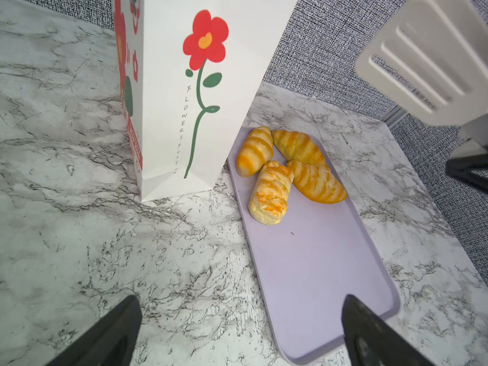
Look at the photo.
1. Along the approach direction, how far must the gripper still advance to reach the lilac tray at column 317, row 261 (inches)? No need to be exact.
The lilac tray at column 317, row 261 is 8 inches ahead.
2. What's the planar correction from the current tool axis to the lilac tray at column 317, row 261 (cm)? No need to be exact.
Go 14 centimetres right and 17 centimetres down.
